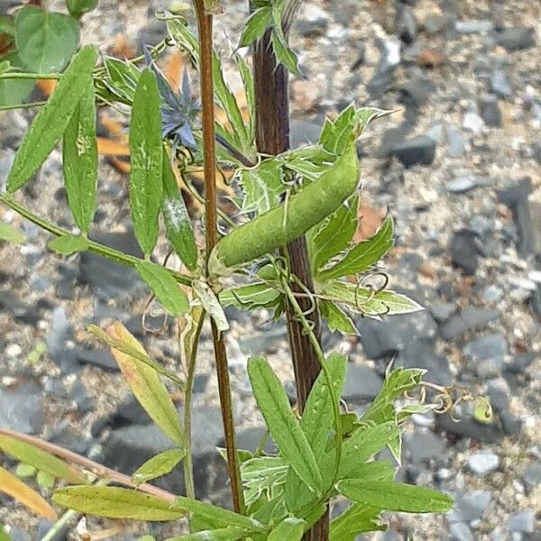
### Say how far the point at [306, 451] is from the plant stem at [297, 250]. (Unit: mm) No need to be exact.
44

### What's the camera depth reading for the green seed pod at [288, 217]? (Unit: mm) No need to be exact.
289

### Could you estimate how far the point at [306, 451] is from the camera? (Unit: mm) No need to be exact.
342

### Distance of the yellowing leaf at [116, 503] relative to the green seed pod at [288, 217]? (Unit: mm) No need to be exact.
113

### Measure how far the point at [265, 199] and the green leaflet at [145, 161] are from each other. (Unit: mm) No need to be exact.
27

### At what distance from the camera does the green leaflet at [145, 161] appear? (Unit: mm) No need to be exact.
318

